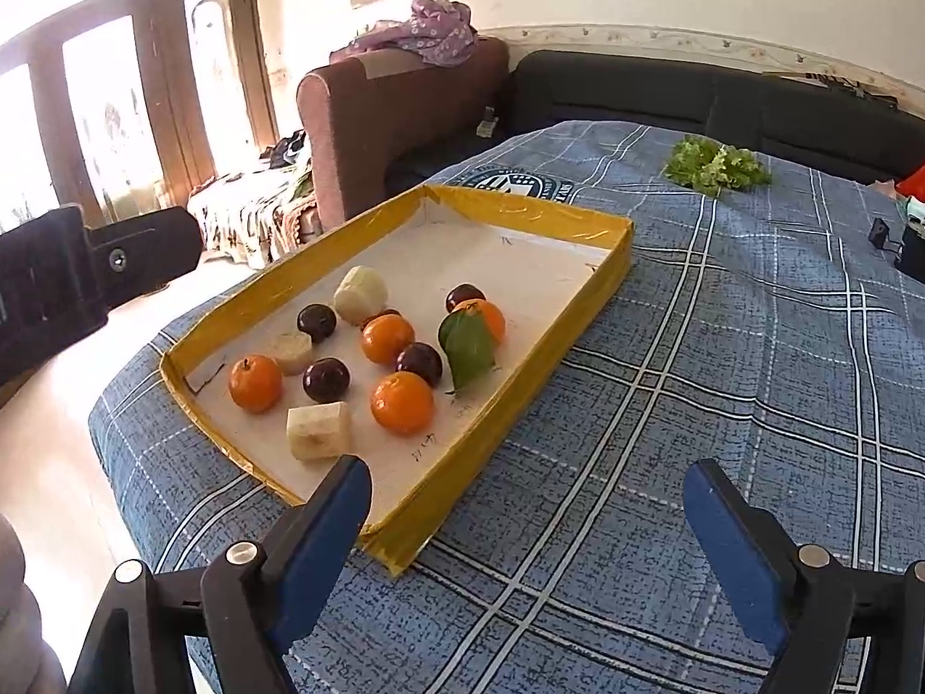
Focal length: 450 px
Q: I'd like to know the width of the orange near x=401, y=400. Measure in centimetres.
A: 3.4 centimetres
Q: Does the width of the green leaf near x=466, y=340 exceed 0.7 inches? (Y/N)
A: Y
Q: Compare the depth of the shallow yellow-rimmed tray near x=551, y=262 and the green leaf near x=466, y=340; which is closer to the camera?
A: the green leaf
